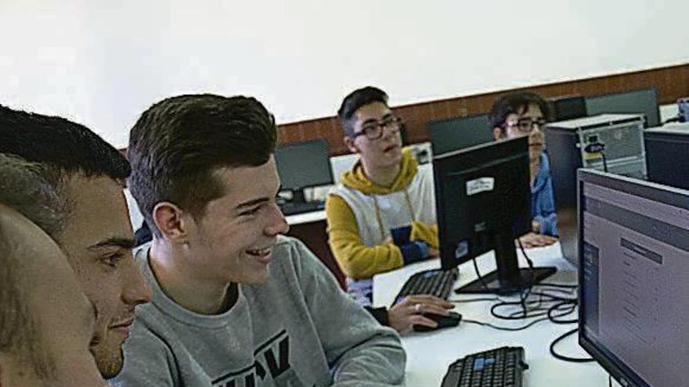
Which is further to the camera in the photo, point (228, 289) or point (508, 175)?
point (508, 175)

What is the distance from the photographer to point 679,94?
5.15m

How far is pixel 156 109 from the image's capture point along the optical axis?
4.73ft

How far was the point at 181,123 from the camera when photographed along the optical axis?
1399mm

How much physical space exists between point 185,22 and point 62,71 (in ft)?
2.68

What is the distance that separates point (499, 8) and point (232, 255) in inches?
156

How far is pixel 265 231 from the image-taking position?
149cm

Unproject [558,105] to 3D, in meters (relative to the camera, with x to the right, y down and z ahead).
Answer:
(1.00, -0.41, 3.81)

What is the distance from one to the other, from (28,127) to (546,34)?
4.54m

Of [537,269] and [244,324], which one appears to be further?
[537,269]

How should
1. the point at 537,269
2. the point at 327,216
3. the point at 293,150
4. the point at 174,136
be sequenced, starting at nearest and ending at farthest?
the point at 174,136, the point at 537,269, the point at 327,216, the point at 293,150

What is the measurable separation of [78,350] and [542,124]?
8.70 ft

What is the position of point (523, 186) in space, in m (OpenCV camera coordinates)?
(0.48, -0.02, 2.20)

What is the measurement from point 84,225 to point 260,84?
4.17m

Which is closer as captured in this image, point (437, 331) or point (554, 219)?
point (437, 331)

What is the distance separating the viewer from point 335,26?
4957 mm

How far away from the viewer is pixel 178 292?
1.44 metres

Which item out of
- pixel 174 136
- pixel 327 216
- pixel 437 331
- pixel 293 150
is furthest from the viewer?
pixel 293 150

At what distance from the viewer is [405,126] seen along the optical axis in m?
4.93

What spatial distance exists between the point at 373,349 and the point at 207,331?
0.36 metres

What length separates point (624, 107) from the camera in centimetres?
469

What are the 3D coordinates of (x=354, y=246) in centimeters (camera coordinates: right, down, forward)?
(3, 17, 264)

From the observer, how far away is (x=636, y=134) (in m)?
1.94
